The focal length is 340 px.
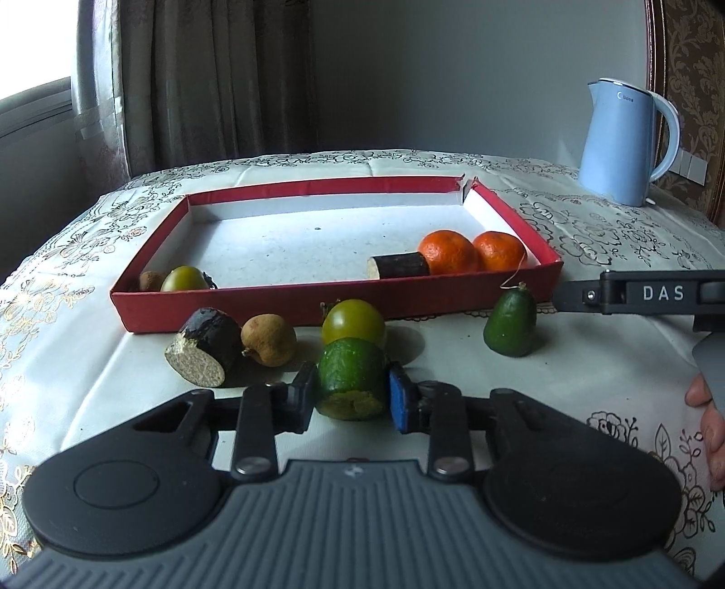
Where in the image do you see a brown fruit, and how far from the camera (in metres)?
[268, 340], 0.165 metres

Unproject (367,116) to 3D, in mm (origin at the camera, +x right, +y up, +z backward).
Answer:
(55, 649, -1166)

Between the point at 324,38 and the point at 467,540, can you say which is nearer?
the point at 467,540

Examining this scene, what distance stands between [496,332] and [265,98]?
1.120 m

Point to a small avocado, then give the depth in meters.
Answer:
[510,325], 0.174 meters

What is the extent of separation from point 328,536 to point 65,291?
33.7cm

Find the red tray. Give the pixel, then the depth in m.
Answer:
(281, 308), 0.189 m

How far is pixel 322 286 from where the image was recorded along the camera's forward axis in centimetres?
18.4

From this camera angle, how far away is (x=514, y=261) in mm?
222

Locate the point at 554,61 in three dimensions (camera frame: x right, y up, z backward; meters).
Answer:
(0.677, 0.758, -0.791)

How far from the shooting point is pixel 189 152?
70.0cm

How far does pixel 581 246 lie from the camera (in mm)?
304

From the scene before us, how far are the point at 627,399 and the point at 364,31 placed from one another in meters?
1.329

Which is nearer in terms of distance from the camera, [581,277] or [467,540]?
[467,540]

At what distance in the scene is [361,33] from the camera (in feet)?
3.269

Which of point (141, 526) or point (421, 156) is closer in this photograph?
point (141, 526)

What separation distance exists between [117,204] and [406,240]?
463 mm

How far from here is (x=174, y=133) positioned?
2.070ft

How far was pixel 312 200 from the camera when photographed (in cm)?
34.5

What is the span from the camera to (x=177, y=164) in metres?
0.666

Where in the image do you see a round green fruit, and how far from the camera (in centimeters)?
(354, 323), 16.5 centimeters
